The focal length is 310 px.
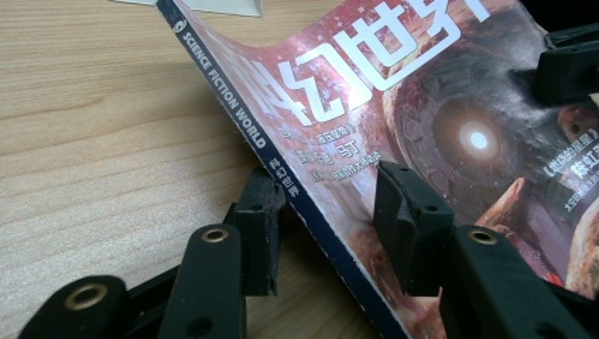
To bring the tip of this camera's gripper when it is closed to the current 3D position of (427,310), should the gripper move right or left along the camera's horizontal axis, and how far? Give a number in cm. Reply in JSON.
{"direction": "right", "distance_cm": 2.7}

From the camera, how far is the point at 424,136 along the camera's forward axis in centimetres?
14.6

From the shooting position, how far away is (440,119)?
0.504 feet

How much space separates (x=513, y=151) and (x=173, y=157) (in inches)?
6.18

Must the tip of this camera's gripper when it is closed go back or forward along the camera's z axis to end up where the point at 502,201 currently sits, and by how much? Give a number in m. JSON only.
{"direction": "forward", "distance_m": 0.021}

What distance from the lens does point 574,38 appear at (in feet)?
0.53

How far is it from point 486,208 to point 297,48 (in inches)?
4.62

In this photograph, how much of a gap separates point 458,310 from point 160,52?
0.15m

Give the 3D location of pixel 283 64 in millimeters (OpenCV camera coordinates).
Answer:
(-8, -51, 148)

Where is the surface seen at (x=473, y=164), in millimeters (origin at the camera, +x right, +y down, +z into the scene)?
(82, -3, 143)

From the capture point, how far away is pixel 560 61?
0.451 feet

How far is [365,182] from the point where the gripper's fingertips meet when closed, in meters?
0.02

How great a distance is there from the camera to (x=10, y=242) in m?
0.08

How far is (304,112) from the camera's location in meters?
0.13

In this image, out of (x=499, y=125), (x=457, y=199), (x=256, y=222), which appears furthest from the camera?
(x=499, y=125)

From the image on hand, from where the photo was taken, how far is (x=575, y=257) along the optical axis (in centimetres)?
12.9

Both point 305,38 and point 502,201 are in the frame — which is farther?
point 305,38

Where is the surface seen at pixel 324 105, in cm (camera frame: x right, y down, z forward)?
(1.1, -2.9, 13.8)

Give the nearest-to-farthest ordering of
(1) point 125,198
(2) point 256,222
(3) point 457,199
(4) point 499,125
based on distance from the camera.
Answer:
(2) point 256,222 < (1) point 125,198 < (3) point 457,199 < (4) point 499,125

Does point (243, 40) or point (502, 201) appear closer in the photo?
point (502, 201)

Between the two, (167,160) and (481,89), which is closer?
(167,160)

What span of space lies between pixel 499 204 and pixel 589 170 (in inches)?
2.22

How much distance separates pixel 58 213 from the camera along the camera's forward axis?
91 mm

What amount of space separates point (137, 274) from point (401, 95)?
138 millimetres

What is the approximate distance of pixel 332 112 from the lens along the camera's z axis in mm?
137

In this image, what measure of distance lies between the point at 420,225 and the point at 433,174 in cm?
6.8

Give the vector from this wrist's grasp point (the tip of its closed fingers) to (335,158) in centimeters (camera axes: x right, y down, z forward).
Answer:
(0.4, -1.2, 0.5)
